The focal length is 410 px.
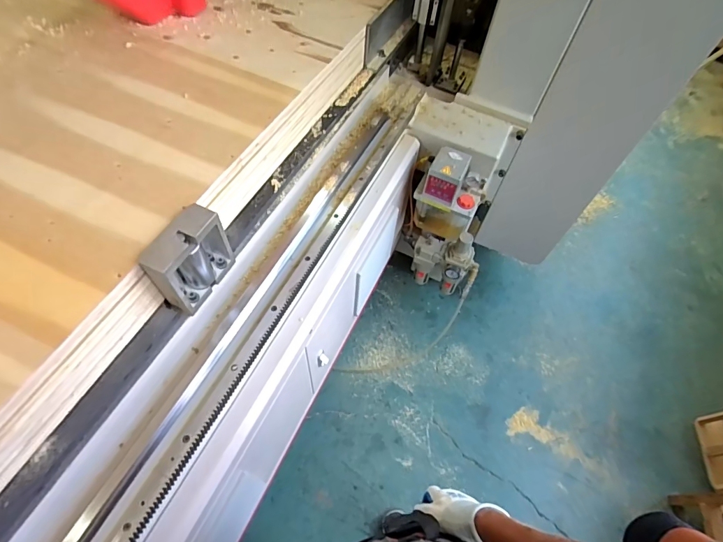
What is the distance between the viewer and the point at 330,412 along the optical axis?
4.799ft

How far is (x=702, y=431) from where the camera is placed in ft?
5.116

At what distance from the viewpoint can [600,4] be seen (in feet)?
3.372

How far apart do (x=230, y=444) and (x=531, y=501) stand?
1.128 m

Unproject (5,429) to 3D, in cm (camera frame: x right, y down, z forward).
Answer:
(-44.4, 19.8, 53.7)

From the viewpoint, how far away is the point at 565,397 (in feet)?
5.053

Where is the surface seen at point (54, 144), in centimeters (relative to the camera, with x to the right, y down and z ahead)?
(-54.2, -22.5, 75.6)

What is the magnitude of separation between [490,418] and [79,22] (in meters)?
1.667

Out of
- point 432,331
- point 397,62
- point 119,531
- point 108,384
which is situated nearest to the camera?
point 119,531

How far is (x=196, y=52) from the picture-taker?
94.1cm

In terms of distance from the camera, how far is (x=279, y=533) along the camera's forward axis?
125.7cm

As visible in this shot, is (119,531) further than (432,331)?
No

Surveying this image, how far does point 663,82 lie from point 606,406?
118.1 centimetres

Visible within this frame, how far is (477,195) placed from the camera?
3.785 ft

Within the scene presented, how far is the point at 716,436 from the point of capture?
1.503 m

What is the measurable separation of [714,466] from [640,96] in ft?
4.776

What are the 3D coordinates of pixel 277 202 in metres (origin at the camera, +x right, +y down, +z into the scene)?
(-0.178, -0.149, 0.893)

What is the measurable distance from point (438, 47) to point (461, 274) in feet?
2.349

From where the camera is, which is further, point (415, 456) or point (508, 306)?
point (508, 306)

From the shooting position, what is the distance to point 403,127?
1.084 m

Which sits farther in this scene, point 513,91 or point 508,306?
point 508,306

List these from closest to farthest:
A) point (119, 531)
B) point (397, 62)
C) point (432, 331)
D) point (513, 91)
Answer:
point (119, 531) → point (513, 91) → point (397, 62) → point (432, 331)

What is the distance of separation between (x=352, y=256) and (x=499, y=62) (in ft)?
2.215
